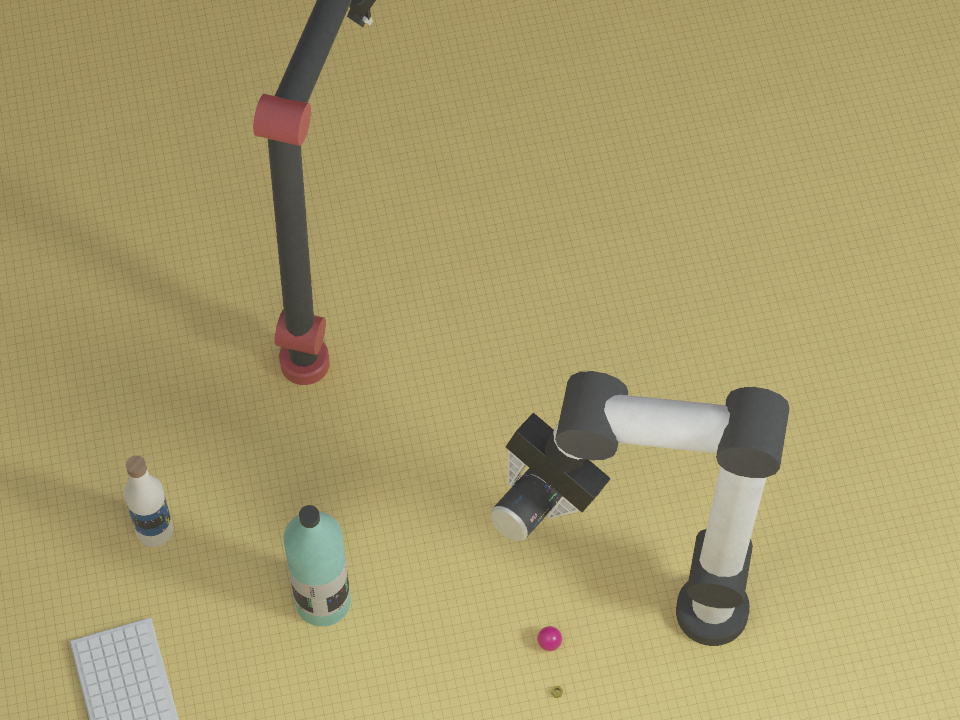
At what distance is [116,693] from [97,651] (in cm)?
7.8

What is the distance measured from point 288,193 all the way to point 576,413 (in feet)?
1.95

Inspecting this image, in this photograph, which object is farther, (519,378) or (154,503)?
(519,378)

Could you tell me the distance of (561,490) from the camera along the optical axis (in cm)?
355.4

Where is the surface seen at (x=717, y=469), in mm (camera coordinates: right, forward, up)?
(383, 4006, -177)

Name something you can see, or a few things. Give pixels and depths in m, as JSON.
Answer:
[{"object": "ball", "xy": [549, 638], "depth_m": 3.824}, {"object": "bottle", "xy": [317, 567], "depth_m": 3.687}]

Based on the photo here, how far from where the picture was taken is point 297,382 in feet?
13.39

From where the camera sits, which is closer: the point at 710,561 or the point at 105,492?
the point at 710,561

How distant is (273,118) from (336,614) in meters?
0.81

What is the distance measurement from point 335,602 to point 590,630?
1.316 feet

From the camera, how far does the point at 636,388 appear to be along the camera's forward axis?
13.388ft

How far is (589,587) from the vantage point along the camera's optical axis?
390.6 centimetres

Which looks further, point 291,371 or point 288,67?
point 291,371

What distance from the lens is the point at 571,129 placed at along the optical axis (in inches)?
170.67

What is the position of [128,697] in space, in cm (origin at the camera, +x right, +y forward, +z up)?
(-53.9, 380.8, -51.8)

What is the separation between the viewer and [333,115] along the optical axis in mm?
4355

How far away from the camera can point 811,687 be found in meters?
3.82

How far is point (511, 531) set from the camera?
3.63 meters
